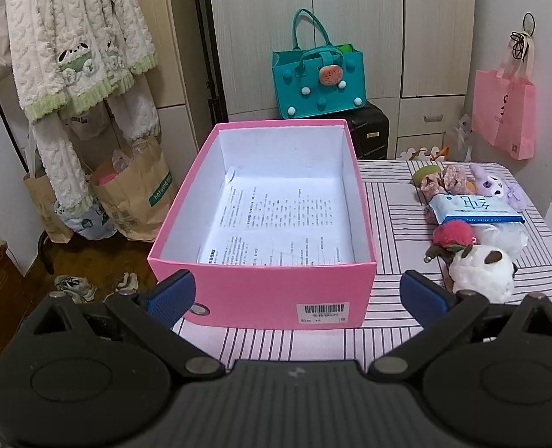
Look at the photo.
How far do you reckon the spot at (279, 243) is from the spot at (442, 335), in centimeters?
Best guess: 36.3 cm.
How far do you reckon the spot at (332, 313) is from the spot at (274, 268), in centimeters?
Best guess: 8.7 cm.
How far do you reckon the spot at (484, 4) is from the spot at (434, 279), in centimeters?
Best guess: 124.2 cm.
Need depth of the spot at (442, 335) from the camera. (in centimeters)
I'd estimate 6.7 cm.
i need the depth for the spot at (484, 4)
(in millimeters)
It's roughly 852 mm from the lens.
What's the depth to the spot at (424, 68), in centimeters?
Around 108.1 cm.
